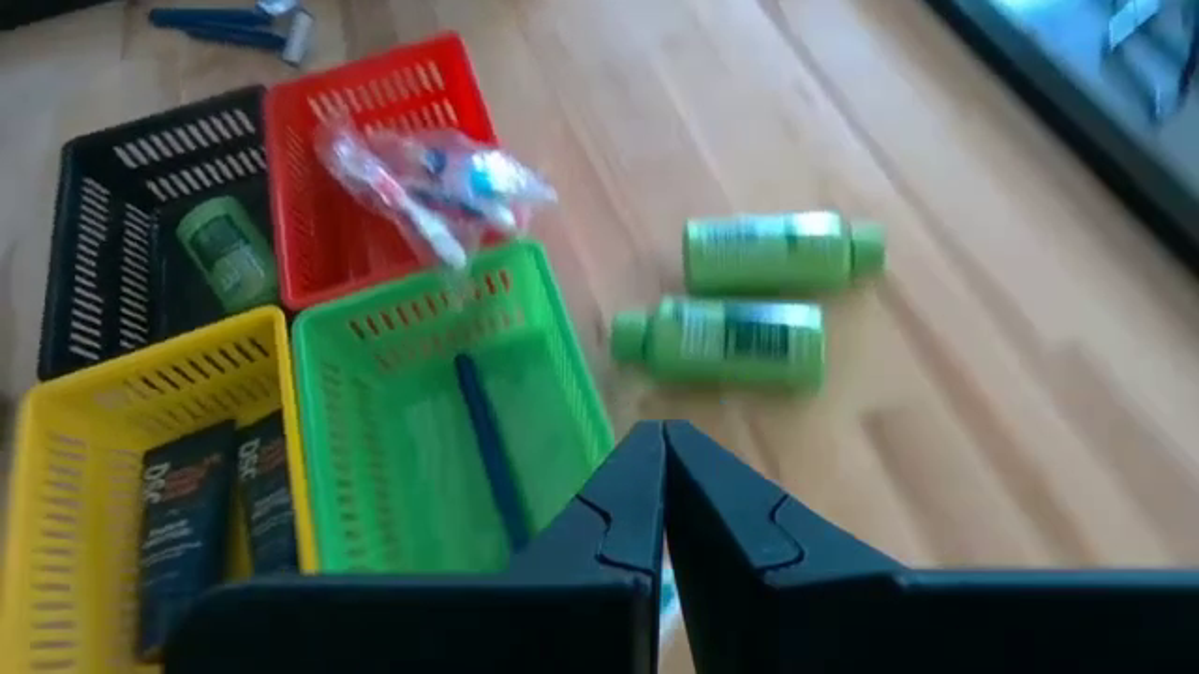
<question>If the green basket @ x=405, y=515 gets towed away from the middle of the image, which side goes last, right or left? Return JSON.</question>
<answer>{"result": "right"}</answer>
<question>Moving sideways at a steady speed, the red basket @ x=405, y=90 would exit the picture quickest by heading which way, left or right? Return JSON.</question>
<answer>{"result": "left"}</answer>
